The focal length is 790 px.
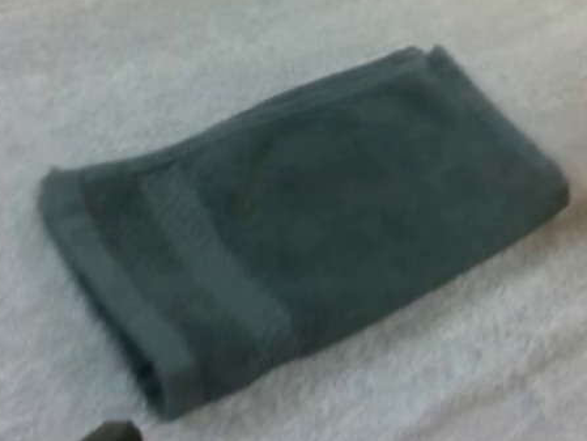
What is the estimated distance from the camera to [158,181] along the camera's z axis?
1.323ft

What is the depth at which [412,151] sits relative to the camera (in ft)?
1.502

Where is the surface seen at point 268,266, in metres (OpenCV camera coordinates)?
(-0.012, 0.023, 0.394)

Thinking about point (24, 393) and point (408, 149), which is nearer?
point (24, 393)

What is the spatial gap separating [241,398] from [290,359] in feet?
0.101

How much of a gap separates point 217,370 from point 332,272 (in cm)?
8.0

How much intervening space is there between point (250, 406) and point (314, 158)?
14.6cm

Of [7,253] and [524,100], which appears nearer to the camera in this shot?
[7,253]

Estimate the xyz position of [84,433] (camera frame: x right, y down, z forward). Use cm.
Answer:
(-8.5, 8.7, 32.8)

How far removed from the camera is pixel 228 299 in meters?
0.378

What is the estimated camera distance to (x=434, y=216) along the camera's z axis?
0.437 metres

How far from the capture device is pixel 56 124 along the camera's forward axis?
404mm

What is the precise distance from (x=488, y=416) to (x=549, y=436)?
0.111ft

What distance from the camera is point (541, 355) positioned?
0.409 meters

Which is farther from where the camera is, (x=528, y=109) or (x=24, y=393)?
(x=528, y=109)

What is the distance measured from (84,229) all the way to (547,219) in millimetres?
258

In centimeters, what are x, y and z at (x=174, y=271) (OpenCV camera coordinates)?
(-5.6, 2.4, 37.9)

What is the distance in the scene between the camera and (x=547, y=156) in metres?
0.488

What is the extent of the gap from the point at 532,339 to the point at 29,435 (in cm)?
24.9

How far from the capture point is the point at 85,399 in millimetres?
336

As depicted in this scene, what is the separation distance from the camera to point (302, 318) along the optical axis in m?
0.382
